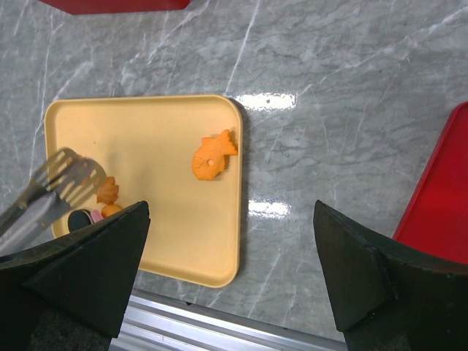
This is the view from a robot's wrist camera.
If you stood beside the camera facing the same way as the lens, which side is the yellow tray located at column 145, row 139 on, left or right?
Left
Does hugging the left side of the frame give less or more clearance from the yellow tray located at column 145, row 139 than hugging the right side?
Less
